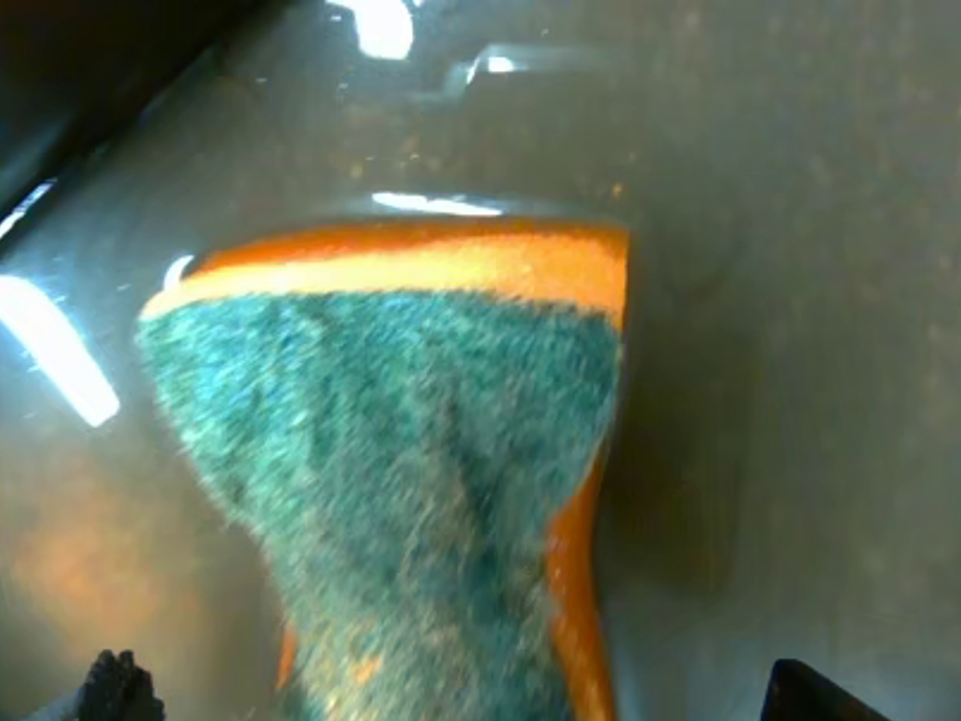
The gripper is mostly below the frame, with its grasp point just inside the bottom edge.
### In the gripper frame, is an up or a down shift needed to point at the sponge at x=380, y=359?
up

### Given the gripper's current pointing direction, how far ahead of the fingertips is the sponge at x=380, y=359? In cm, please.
0.5

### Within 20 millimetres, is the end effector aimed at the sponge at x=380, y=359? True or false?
False.

